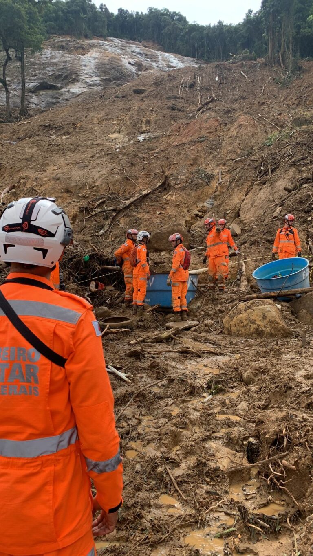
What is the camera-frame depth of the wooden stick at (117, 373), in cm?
541.6
